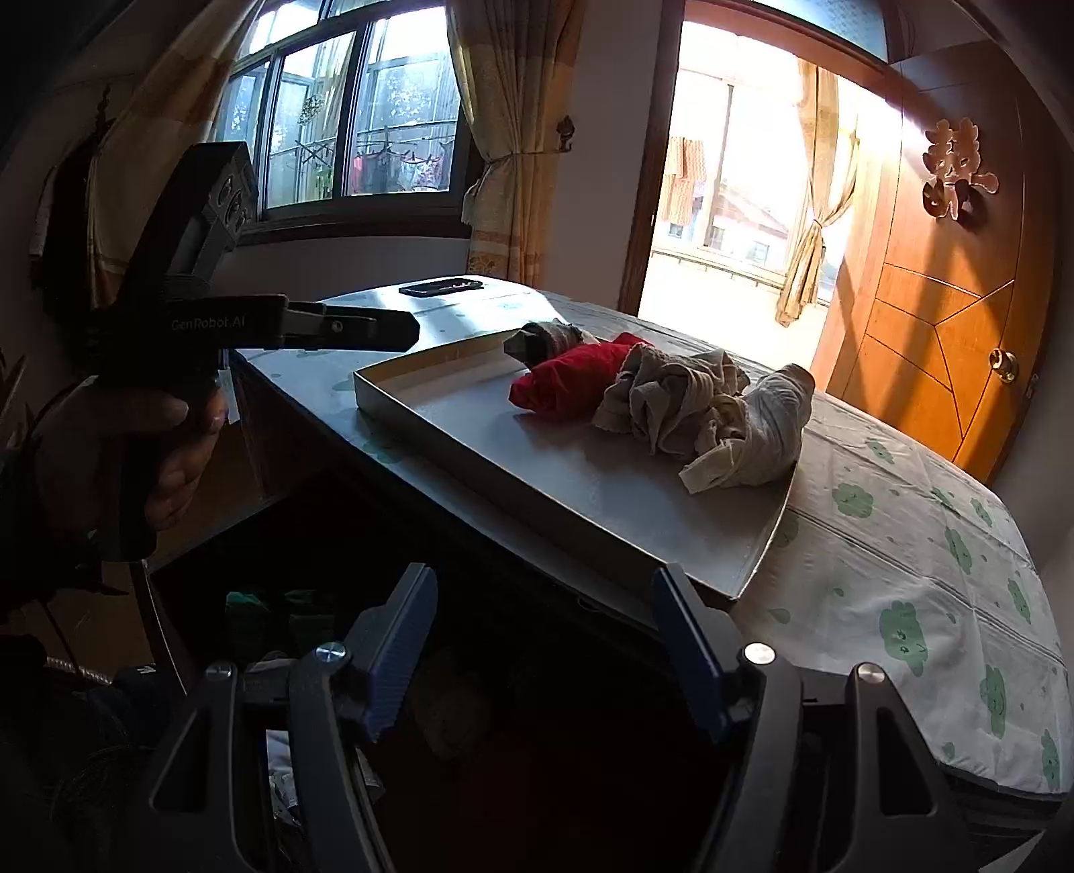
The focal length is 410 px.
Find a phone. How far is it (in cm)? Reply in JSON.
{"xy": [442, 286], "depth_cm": 60.9}
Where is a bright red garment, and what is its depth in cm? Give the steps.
Pixel: (561, 389)
Edge pixels: (568, 351), (596, 409)
Apparent size = √((596 − 568)² + (409 − 351)²) = 64 px
Real size ≈ 4.4 cm
Depth = focal length × real size ÷ apparent size = 410 × 4.4 ÷ 64 = 28.2 cm
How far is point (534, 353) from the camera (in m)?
0.33
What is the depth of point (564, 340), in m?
0.33
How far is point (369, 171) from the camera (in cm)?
110.8
